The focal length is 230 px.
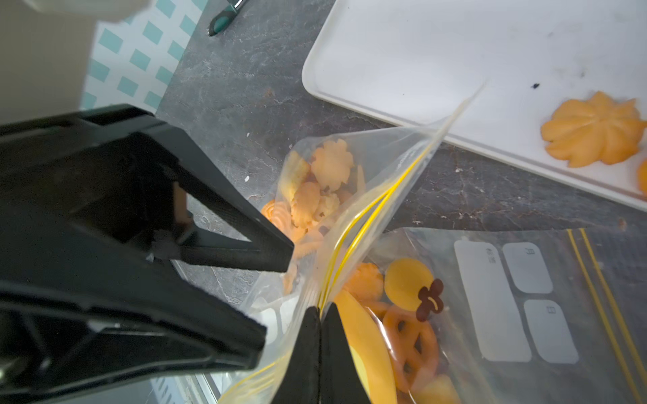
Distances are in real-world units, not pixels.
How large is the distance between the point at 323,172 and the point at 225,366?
16.2cm

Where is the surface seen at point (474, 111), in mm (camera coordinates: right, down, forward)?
(122, -61, 176)

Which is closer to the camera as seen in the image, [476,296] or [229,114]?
[476,296]

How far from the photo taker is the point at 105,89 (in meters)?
0.467

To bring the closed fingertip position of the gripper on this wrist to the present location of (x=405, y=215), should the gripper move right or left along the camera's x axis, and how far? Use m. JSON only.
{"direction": "right", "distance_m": 0.072}

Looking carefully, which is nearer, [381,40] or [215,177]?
[215,177]

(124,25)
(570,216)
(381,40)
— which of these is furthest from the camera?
(124,25)

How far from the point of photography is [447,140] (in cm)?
17.5

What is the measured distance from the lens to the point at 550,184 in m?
0.148

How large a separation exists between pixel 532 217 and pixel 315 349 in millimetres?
164

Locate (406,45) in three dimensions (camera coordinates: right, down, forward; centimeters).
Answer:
(8.5, -13.3, 21.5)

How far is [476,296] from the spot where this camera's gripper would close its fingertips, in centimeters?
11.3

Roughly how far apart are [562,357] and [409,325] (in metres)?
0.083

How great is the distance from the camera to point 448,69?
0.191 metres

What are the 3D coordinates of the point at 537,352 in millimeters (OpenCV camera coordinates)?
(131, 87, 135)

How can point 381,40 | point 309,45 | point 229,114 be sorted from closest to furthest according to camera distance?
point 381,40 < point 309,45 < point 229,114

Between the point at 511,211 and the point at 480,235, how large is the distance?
0.025 metres

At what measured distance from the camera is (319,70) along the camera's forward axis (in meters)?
0.262

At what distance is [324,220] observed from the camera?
7.91 inches

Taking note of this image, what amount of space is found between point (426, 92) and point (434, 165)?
0.062m

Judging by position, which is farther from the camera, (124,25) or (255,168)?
(124,25)

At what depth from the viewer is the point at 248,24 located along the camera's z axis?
1.200 ft

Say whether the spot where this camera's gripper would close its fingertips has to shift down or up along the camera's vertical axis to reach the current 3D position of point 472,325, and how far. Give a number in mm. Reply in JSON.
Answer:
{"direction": "down", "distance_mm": 26}

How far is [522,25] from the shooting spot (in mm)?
171

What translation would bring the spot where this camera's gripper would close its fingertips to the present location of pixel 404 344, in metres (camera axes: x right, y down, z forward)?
(0.053, 0.036, 0.046)

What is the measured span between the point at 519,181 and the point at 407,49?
143mm

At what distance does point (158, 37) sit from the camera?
49.3cm
